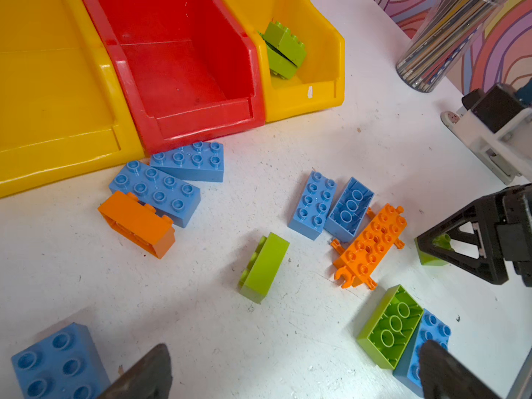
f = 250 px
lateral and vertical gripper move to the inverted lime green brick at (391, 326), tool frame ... Right: 9 centimetres, down: 9 centimetres.
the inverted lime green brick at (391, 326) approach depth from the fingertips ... 9 centimetres.
